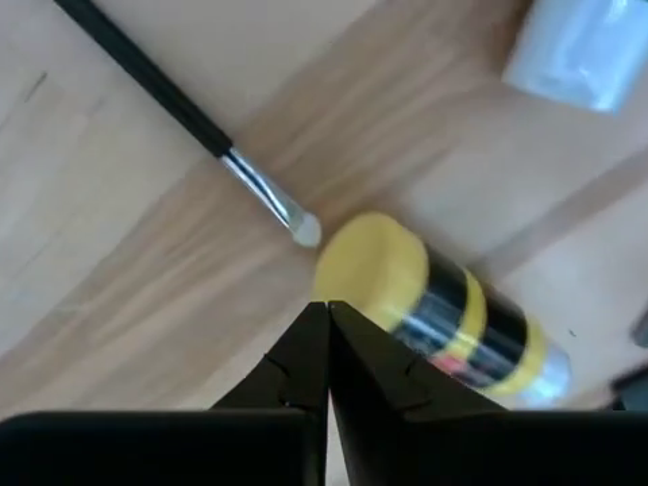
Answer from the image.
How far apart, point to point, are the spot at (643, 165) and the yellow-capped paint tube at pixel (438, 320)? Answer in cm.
Roughly 10.0 centimeters.
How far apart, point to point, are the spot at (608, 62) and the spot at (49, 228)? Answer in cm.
Roughly 14.3 centimeters.
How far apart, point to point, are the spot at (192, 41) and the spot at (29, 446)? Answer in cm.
Roughly 9.4 centimeters.
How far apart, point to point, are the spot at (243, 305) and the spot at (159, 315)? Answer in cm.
Roughly 2.8 centimeters.
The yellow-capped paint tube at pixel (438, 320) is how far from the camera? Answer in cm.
12.8 centimeters, roughly.
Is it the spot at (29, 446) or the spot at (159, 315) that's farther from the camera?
My answer is the spot at (159, 315).
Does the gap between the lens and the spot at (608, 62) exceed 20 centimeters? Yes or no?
no
